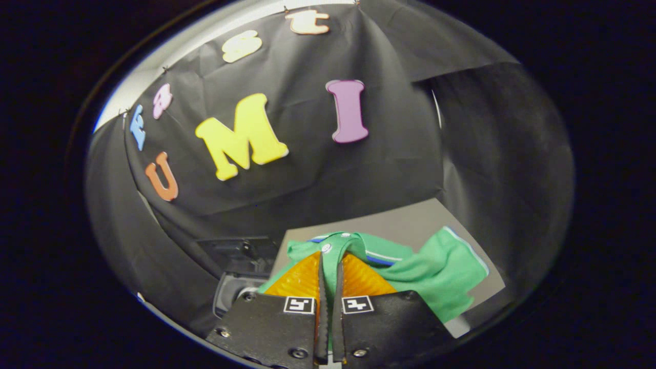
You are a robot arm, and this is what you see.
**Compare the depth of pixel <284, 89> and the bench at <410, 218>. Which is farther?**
pixel <284, 89>

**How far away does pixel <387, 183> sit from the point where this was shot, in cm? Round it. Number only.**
68

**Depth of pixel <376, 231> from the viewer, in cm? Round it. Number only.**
29

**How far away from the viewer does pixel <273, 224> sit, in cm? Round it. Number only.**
75

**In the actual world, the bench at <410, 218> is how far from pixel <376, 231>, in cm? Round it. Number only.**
8

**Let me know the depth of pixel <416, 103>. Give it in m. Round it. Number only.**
0.48

